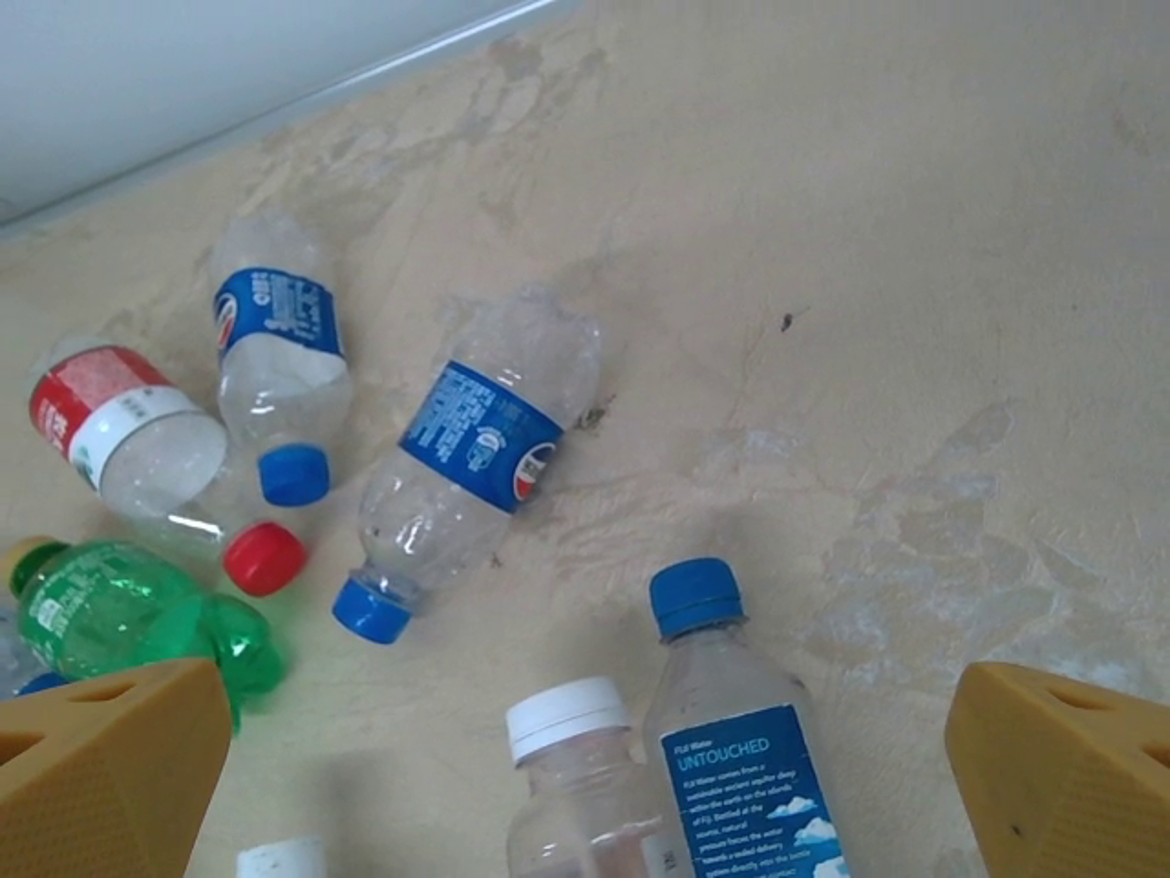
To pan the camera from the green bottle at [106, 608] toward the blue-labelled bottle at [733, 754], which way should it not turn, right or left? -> left
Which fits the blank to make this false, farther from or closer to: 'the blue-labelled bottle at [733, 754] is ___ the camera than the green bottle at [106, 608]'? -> farther from
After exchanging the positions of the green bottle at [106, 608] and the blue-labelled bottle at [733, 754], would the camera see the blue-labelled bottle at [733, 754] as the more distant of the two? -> yes
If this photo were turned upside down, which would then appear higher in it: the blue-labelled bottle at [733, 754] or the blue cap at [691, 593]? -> the blue-labelled bottle
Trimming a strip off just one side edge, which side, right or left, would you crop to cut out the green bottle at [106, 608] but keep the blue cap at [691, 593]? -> left
